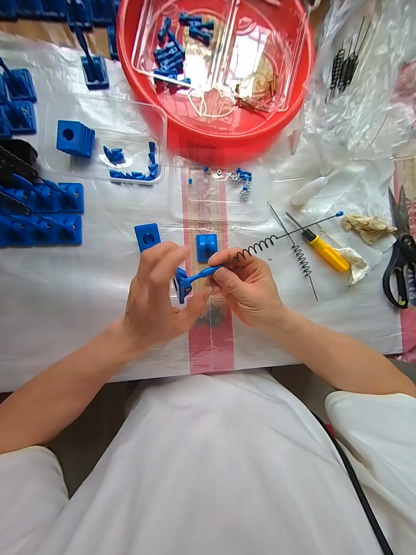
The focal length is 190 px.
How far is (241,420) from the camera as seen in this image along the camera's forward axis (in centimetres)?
22.7

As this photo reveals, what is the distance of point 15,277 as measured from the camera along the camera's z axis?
286 mm

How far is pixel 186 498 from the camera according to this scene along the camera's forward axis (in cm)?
15.8

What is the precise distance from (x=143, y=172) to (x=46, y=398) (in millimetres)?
345

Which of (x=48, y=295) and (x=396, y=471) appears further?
(x=48, y=295)

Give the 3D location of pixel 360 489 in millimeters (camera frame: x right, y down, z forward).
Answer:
(145, 200, 181)

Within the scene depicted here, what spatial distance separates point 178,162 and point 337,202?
293 millimetres

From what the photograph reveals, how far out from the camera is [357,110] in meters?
0.33

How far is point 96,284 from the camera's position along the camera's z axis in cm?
29.9

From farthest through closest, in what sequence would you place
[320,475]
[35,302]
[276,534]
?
[35,302]
[320,475]
[276,534]

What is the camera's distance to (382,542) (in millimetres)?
147

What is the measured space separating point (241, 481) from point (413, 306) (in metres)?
0.43

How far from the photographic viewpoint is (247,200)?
32.8 cm

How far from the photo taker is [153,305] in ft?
0.64

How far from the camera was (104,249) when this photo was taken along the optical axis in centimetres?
30.2

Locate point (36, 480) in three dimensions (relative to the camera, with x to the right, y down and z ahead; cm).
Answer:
(-17.9, 21.1, 19.8)

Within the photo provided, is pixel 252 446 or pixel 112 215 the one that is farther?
pixel 112 215

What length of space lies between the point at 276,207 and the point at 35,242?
39.1cm

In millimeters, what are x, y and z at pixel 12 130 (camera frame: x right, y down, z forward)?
(-299, -225, 292)

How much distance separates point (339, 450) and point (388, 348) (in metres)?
0.24

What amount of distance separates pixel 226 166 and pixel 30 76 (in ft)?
1.08

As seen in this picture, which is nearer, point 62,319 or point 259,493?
point 259,493

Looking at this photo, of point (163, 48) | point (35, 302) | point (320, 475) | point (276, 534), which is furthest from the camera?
point (163, 48)
